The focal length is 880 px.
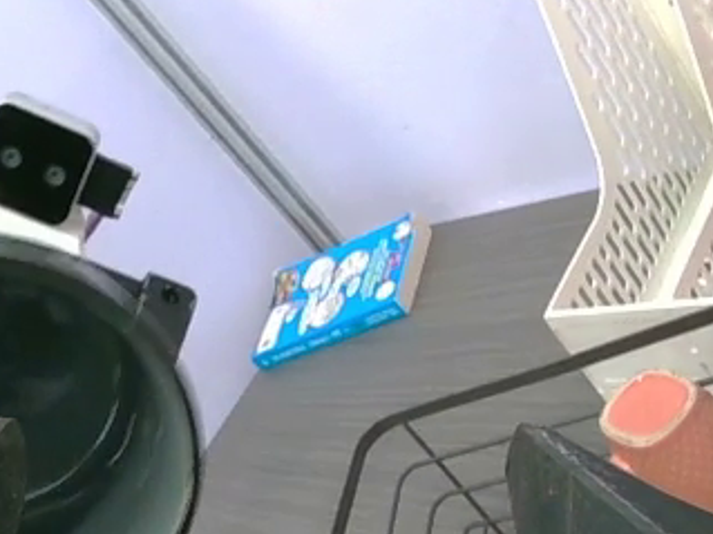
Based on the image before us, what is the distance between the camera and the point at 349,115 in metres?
0.890

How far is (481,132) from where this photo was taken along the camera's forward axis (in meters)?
0.824

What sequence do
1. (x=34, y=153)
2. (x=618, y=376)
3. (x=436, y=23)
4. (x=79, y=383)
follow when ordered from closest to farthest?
(x=79, y=383) → (x=34, y=153) → (x=618, y=376) → (x=436, y=23)

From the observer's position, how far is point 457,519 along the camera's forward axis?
0.594 metres

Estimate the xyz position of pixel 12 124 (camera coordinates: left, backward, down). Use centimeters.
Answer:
(13.3, -33.1, -5.5)

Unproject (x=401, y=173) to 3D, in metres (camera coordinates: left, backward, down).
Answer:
(-0.044, -0.918, -0.095)

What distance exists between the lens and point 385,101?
0.853 m

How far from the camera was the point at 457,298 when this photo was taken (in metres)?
0.801

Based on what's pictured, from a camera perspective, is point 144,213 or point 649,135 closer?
point 649,135

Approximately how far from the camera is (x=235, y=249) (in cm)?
98.5

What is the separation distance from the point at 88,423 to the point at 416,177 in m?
0.708

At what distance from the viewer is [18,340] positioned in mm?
225

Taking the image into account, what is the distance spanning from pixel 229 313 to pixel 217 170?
0.160m

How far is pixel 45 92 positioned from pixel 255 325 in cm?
33.4

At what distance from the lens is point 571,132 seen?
0.774m

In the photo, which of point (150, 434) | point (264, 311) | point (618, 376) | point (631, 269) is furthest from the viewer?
point (264, 311)

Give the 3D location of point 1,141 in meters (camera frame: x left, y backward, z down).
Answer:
(0.137, -0.332, -0.048)

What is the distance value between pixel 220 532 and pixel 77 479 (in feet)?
1.862

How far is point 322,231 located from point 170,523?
864mm

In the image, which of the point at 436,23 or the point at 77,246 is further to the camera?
the point at 436,23

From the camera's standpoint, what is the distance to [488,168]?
85.2 centimetres
